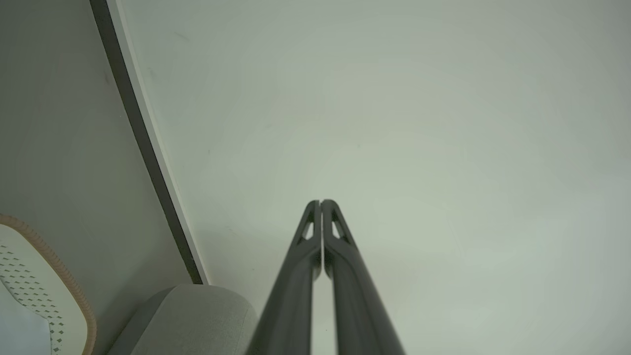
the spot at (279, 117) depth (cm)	61
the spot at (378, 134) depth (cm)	63
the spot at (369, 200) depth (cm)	73
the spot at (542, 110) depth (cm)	57
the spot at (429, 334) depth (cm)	107
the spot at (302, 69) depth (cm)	55
